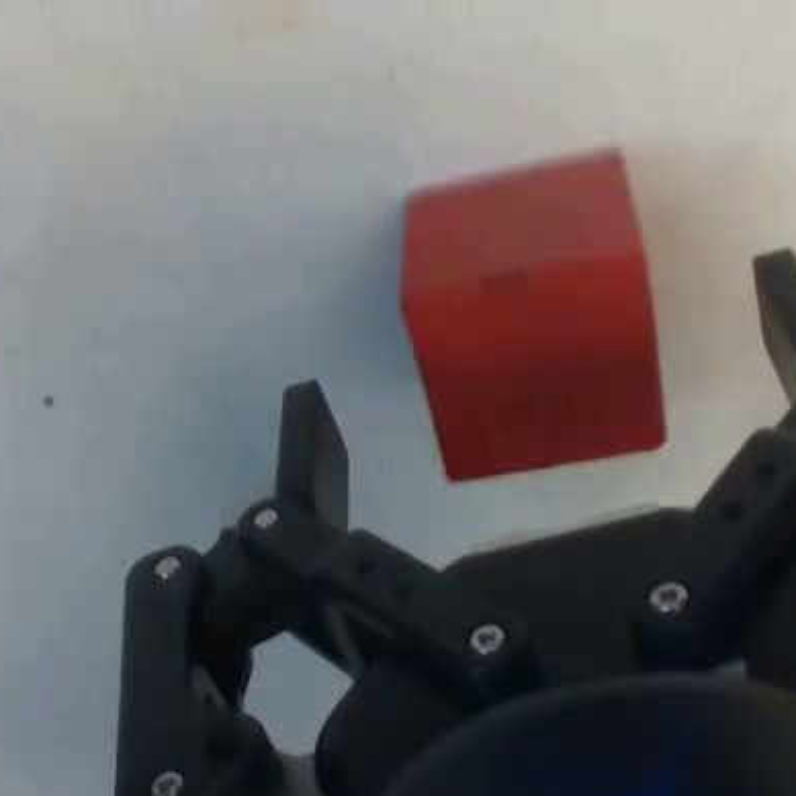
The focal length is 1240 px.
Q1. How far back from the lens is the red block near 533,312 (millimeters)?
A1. Looks like 247 millimeters.

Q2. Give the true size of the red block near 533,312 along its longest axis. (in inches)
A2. 2.6 inches, roughly.

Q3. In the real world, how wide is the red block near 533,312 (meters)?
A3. Around 0.048 meters across.

